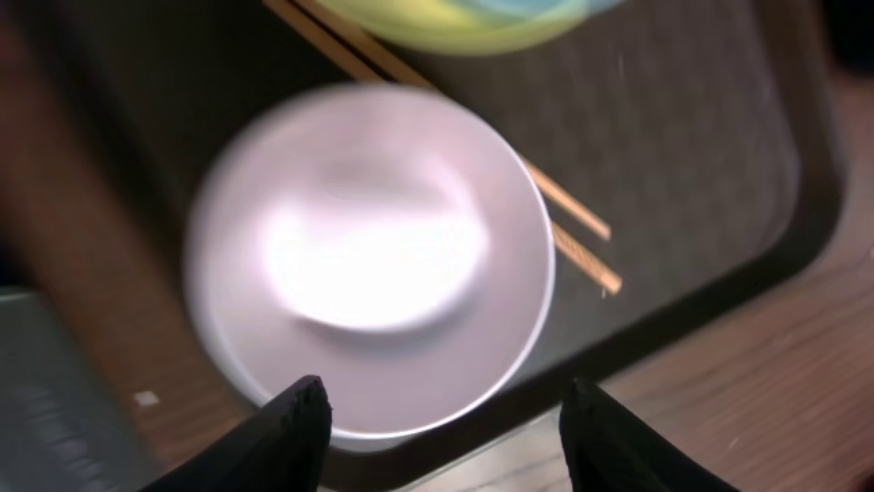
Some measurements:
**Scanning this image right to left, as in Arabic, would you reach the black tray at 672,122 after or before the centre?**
before

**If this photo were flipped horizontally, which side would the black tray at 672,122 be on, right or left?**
left

